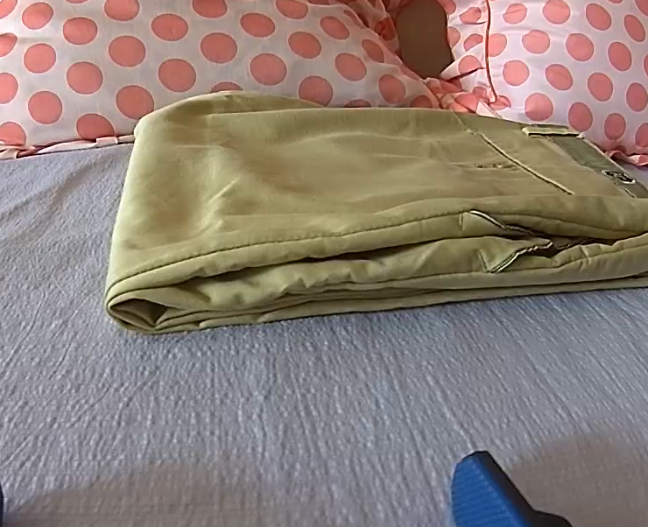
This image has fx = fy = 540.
### camera-to-surface at (493, 17) minus camera-to-surface at (559, 477)?
37.2cm

### camera-to-surface at (284, 145) minus camera-to-surface at (266, 166)?
4.5cm

### camera-to-surface at (519, 184) minus camera-to-surface at (457, 419)?
13.4cm

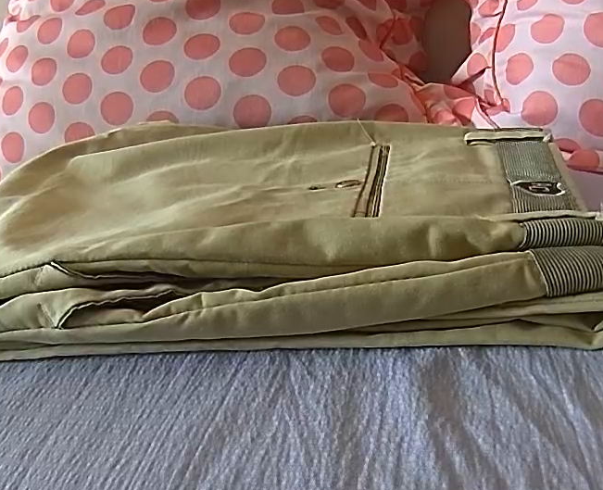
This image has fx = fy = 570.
### camera-to-surface at (40, 73) minus camera-to-surface at (499, 378)?
29.0cm

### camera-to-surface at (27, 144) minus camera-to-surface at (83, 345)?
26.3cm

### camera-to-surface at (510, 69) minus camera-to-surface at (596, 181)?
6.3cm

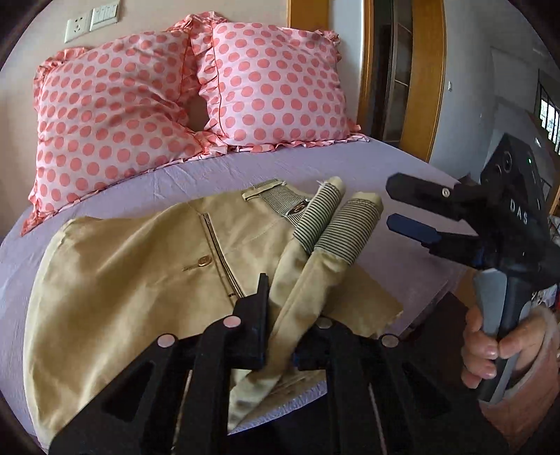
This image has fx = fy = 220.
### camera-to-surface at (414, 151) minus camera-to-surface at (187, 301)?
127.0cm

### camera-to-surface at (125, 153) minus camera-to-surface at (260, 387)?
24.5cm

### camera-to-surface at (127, 184) minus camera-to-surface at (411, 247)?
11.5cm

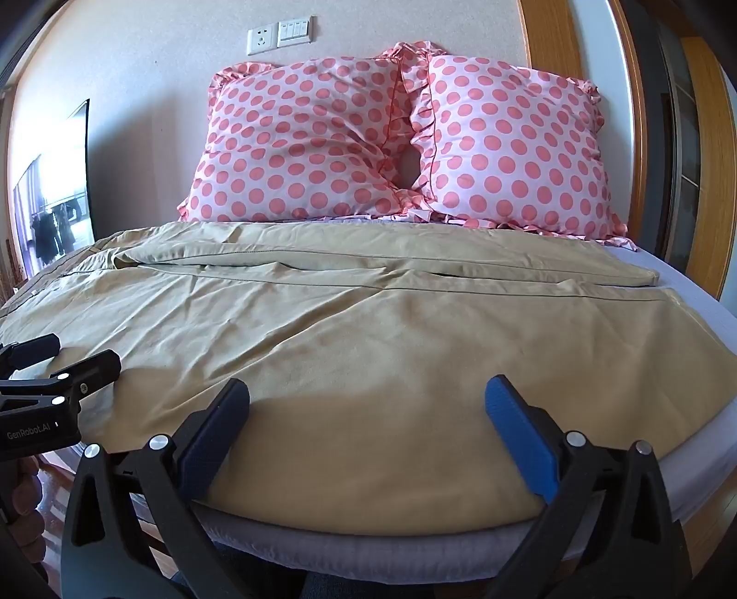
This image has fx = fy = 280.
### camera-to-surface at (252, 408) minus camera-to-surface at (277, 524)?
4.2cm

### camera-to-surface at (225, 129) minus camera-to-surface at (394, 285)?
24.7cm

### camera-to-surface at (240, 230) minus camera-to-surface at (263, 304)?
18.0cm

